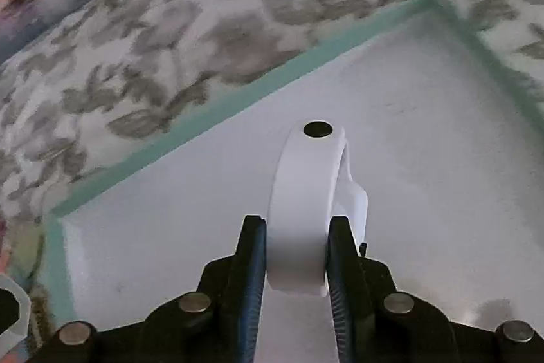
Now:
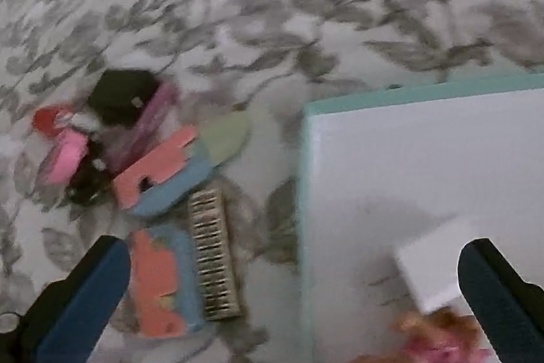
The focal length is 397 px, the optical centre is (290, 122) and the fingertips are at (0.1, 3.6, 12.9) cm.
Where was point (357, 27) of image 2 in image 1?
[104, 110]
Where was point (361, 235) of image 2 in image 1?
[116, 313]
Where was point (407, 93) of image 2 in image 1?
[120, 169]
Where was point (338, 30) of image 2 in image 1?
[91, 120]
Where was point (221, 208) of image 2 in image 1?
[34, 311]
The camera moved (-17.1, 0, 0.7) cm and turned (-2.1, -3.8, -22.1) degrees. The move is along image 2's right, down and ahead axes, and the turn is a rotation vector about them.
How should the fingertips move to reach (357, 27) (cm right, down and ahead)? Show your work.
In image 1: (104, 110)
Lens distortion: too large to triangulate
Depth by eye ≈ 30.3 cm
Right of the camera ≈ 5.3 cm
Down from the camera ≈ -7.5 cm
Offset = (right, down, depth) - fingertips = (5.3, -7.5, 30.3) - (0.1, 3.6, 12.9) = (5.2, -11.1, 17.4) cm
If I closed now, would that point be between the fingertips? no
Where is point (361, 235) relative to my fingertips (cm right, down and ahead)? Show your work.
In image 1: (116, 313)
Lens distortion: too large to triangulate
Depth by eye ≈ 21.7 cm
Right of the camera ≈ 4.1 cm
Down from the camera ≈ 6.4 cm
Offset = (right, down, depth) - fingertips = (4.1, 6.4, 21.7) - (0.1, 3.6, 12.9) = (4.0, 2.8, 8.8) cm
If I closed now, would that point be between the fingertips? no
